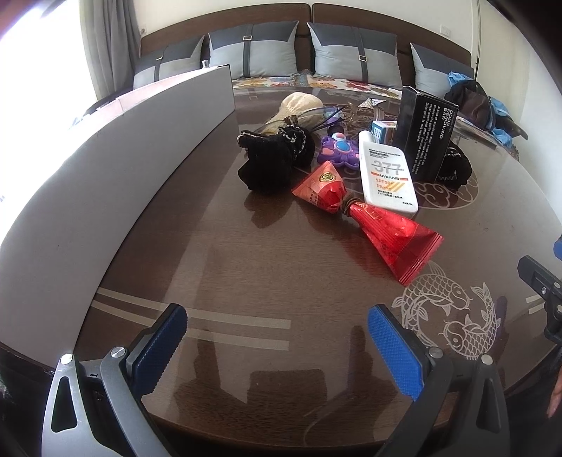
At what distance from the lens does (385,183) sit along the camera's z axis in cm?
16.6

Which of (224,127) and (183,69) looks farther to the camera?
(183,69)

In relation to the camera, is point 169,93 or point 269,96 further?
point 269,96

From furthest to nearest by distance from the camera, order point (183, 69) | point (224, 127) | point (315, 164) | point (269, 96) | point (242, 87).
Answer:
1. point (183, 69)
2. point (242, 87)
3. point (269, 96)
4. point (224, 127)
5. point (315, 164)

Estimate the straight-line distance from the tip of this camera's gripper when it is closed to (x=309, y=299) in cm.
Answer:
2.2

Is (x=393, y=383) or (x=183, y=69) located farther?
(x=183, y=69)

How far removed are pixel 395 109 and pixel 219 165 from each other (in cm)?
44.8

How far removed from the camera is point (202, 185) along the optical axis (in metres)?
0.212

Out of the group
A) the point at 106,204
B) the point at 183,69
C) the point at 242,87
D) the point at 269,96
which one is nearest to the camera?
the point at 106,204

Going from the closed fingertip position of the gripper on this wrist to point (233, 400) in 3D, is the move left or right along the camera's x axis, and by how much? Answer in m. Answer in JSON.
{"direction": "left", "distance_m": 0.023}

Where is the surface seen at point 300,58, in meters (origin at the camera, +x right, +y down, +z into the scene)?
(0.157, -1.132, 0.951)

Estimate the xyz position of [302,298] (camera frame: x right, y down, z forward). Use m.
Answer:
(0.017, 0.035, 0.132)

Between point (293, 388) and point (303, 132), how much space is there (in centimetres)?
21.2

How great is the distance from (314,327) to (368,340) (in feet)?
0.115

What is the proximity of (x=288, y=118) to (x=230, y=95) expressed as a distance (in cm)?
18.9

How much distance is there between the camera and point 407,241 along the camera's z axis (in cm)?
12.4

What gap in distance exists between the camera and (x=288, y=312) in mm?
127

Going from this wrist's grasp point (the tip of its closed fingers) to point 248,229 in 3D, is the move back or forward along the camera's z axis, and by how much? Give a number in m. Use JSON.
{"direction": "forward", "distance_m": 0.039}

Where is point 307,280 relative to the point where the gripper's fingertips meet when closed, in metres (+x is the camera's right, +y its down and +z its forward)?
(0.022, -0.011, 0.010)

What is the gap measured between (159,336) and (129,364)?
2.3 centimetres

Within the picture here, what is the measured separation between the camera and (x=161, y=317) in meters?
0.091

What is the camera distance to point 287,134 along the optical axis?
18.4cm

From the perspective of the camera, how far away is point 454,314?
11.1 centimetres

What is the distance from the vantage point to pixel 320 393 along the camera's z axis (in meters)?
0.096

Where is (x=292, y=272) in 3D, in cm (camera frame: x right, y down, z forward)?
(1.1, 1.9, 14.4)

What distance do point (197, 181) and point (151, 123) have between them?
0.085 m

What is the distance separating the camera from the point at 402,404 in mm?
84
